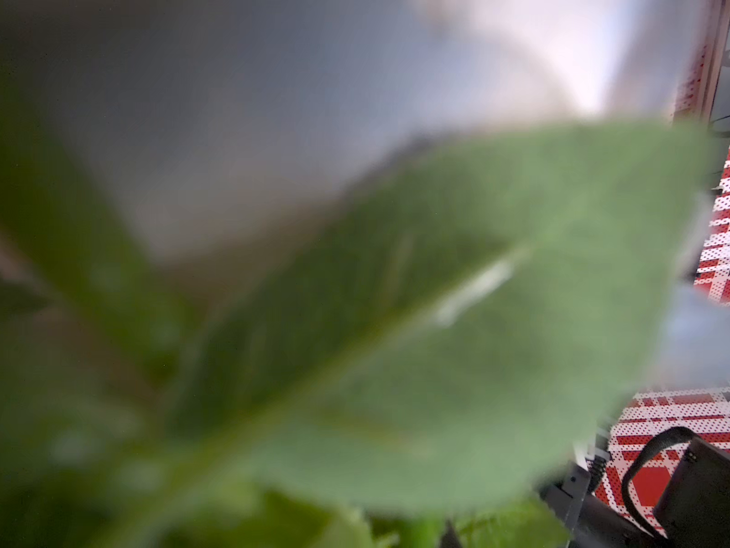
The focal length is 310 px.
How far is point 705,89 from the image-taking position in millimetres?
369

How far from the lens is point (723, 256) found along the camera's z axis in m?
0.52

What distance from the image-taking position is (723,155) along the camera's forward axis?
1.318 feet

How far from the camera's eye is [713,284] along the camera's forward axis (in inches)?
22.17

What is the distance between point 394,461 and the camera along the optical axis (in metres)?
0.08

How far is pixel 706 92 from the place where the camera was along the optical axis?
0.37 metres

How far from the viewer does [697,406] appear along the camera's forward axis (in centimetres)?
64.5

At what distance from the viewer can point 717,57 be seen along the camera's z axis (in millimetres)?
340

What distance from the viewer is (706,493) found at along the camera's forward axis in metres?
0.17
